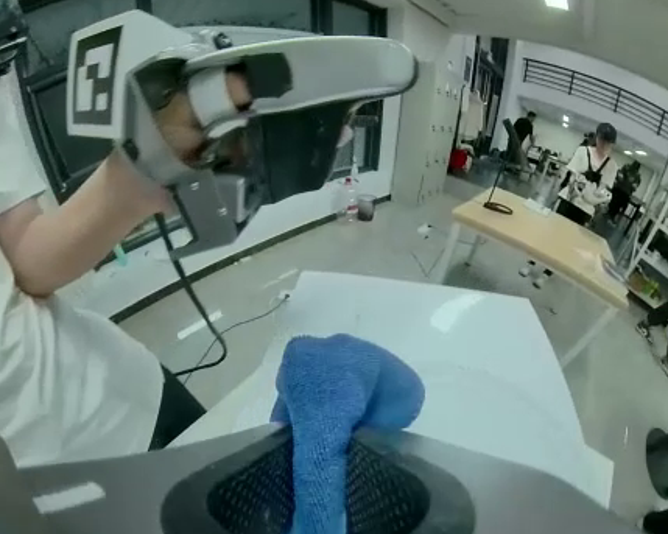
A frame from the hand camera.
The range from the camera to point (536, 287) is 5.8 feet.
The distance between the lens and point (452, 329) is 0.7 feet.
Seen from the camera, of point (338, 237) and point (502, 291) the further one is point (338, 237).
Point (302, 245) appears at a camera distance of 7.4 feet.
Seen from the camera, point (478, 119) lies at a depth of 10.8 feet.
